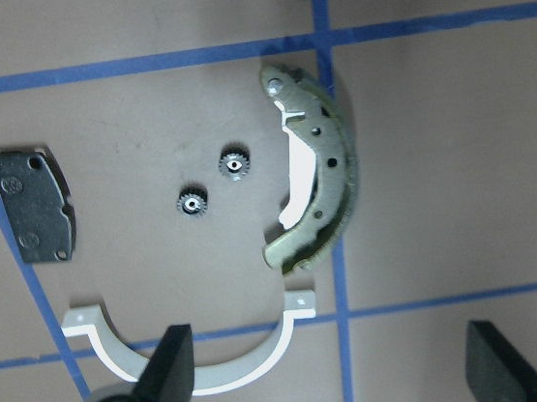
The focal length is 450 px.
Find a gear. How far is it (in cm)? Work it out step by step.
Position in the image: (234, 164)
Endpoints: (219, 166), (249, 166)
Size in the image = 249 - 219 = 30 px
Actual size ≈ 2.1 cm
Distance from the camera = focal length · actual size / size in the image = 450 · 2.1 / 30 = 31.5 cm
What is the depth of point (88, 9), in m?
0.268
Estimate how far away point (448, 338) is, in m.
0.428
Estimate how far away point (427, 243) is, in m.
0.373
